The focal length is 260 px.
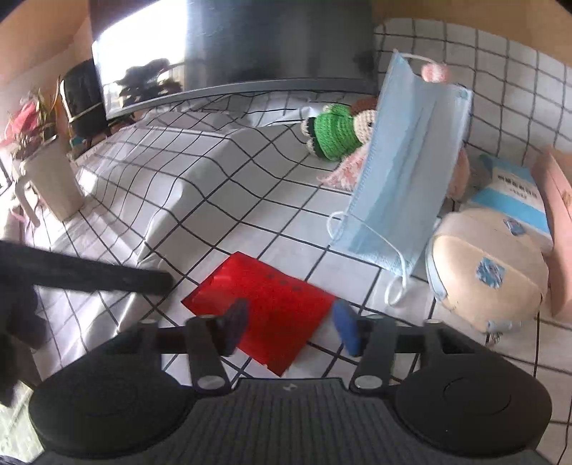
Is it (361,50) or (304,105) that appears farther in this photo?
(304,105)

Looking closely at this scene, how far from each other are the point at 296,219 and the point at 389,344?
0.684 feet

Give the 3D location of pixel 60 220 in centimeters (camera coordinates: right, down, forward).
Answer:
(-39.9, -3.5, 35.7)

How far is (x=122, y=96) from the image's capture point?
48.9 cm

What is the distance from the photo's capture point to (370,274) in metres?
0.209

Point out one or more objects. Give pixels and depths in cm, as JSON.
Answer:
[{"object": "white black-checked cloth", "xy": [222, 200], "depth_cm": 29.7}, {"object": "flat red glossy sheet", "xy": [265, 308], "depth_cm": 20.3}, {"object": "cream plush toy", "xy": [490, 272], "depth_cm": 14.4}, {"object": "pale blue pleated face mask", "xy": [408, 171], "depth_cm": 18.7}, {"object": "green crocheted doll", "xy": [334, 134], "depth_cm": 29.6}]

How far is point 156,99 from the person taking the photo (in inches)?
17.13

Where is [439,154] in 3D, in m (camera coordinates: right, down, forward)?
(0.119, -0.066, 0.180)

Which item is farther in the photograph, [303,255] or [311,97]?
[311,97]

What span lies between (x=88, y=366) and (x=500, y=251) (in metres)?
0.231

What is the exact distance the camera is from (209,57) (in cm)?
32.8

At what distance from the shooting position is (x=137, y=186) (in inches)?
13.12

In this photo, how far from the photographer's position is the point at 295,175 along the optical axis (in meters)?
0.330

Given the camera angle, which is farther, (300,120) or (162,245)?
(300,120)

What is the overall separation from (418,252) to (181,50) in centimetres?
44.5

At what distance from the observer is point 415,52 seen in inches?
10.96

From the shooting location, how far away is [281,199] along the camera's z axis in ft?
0.983

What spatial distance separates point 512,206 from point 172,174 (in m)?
0.379
